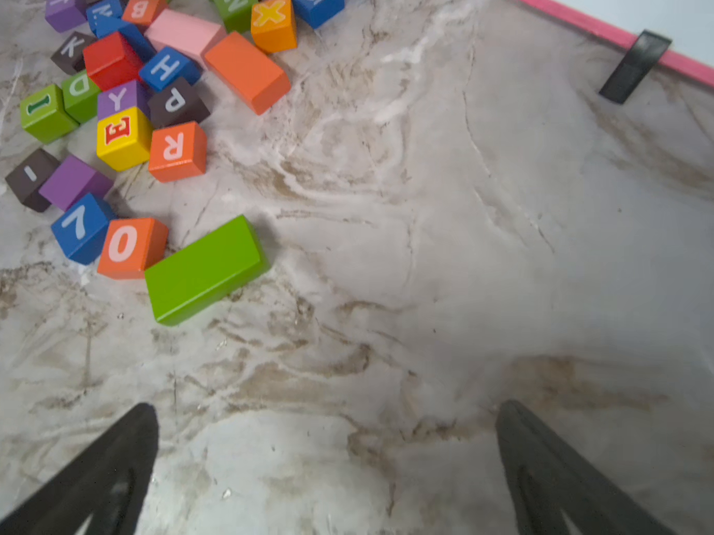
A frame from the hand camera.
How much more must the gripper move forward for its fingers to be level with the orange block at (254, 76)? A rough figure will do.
about 180 millimetres
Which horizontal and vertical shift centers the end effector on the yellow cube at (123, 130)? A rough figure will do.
left by 133 millimetres; up by 37 millimetres
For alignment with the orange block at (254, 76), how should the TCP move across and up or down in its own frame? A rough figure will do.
left by 50 millimetres; up by 66 millimetres
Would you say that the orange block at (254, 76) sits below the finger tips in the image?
no
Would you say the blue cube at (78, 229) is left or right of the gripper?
left
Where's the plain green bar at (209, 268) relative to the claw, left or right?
left
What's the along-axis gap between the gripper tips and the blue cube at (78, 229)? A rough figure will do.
about 117 millimetres
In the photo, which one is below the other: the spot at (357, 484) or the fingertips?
the spot at (357, 484)
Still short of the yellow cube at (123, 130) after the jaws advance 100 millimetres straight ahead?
yes
